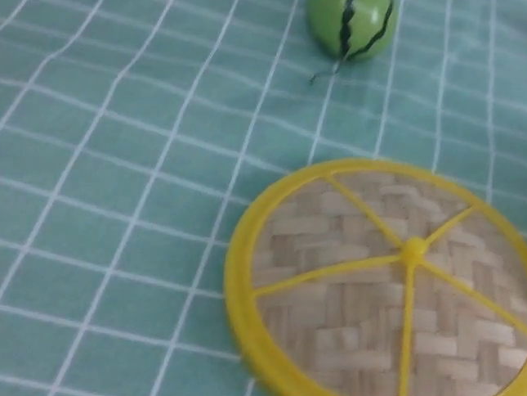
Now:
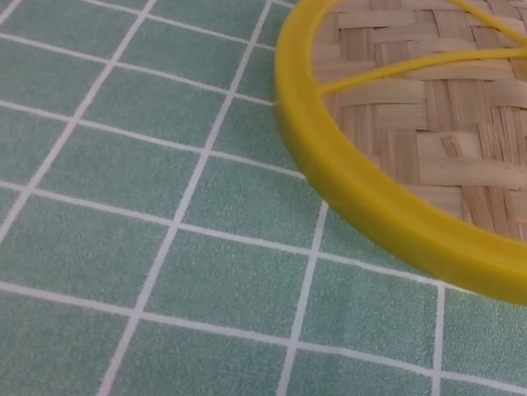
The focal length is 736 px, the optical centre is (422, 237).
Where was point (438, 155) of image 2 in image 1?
[330, 346]
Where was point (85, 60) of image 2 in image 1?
[91, 269]
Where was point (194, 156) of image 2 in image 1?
[164, 349]
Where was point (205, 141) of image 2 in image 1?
[172, 335]
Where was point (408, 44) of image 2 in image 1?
[318, 251]
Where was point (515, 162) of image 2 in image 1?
[383, 350]
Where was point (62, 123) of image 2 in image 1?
[76, 330]
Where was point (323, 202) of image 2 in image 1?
[251, 379]
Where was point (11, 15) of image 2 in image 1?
[40, 230]
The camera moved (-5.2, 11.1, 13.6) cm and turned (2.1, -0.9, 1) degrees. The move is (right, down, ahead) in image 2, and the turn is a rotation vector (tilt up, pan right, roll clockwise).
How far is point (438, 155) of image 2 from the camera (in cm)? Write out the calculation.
In image 1: (330, 346)
Lens distortion: small
Without the rotation = (330, 346) rotated by (-2.1, 0.9, -1) degrees = (343, 375)
Parallax in y = 375 - 155 = 220 px
Pixels from centre = 375 - 237 = 138 px
Depth = (focal length * move down - pixels from centre * move ahead) / parallax = (736 * 11.1 - 138 * 13.6) / 220 = (8169.6 - 1876.8) / 220 = 6292.8 / 220 = 28.6 cm
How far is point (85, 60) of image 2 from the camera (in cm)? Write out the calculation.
In image 1: (91, 269)
Lens distortion: small
Without the rotation = (91, 269) rotated by (-2.1, 0.9, -1) degrees = (105, 301)
Parallax in y = 301 - 60 = 241 px
Pixels from centre = 301 - 237 = 64 px
Depth = (focal length * move down - pixels from centre * move ahead) / parallax = (736 * 11.1 - 64 * 13.6) / 241 = (8169.6 - 870.4) / 241 = 7299.2 / 241 = 30.3 cm
